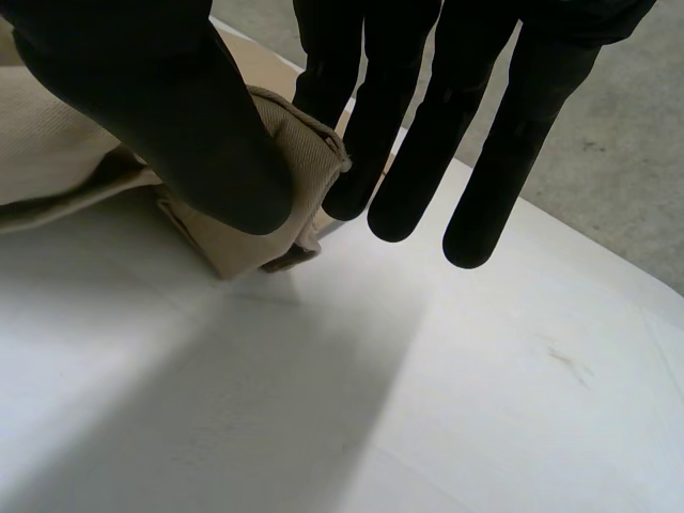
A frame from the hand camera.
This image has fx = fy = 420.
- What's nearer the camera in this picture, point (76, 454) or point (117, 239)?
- point (76, 454)
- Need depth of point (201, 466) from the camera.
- ~13.9 centimeters
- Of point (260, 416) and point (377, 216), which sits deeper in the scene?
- point (260, 416)
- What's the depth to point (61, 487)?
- ~11.9 centimeters
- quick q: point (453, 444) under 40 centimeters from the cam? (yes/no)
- yes
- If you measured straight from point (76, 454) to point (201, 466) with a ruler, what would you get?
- ~3.7 centimeters
